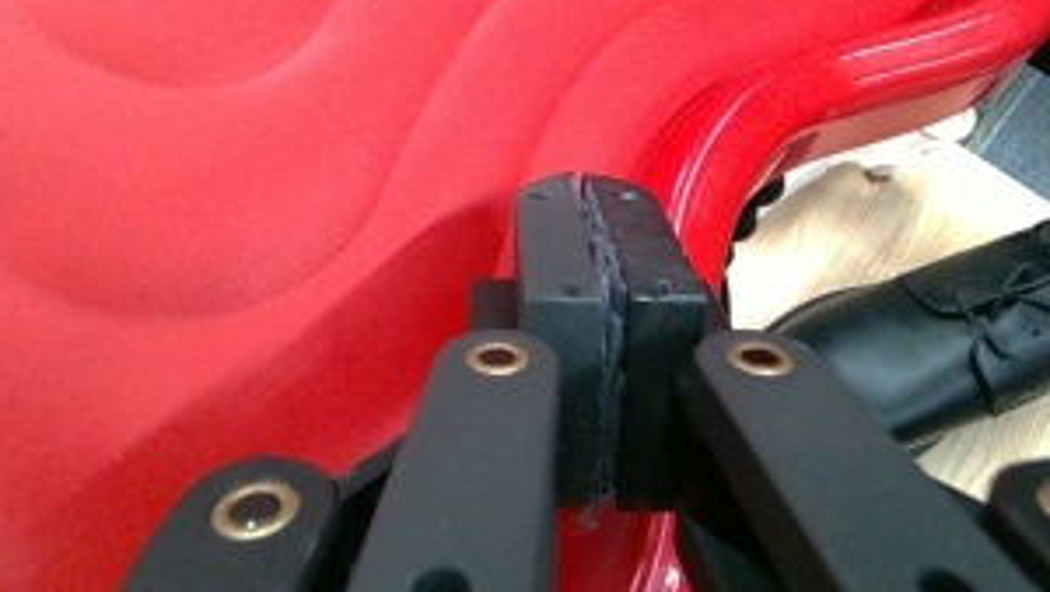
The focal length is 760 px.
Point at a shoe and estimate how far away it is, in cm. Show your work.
Pixel: (964, 338)
Opposite edges: (973, 250), (1025, 402)
Apparent size = √((1025 − 973)² + (402 − 250)²) = 161 px
Physical size ≈ 8.4 cm
Depth = focal length × physical size / apparent size = 760 × 8.4 / 161 = 39.7 cm
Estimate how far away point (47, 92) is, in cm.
10.0
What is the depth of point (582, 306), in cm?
8.3
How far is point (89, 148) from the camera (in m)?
0.103
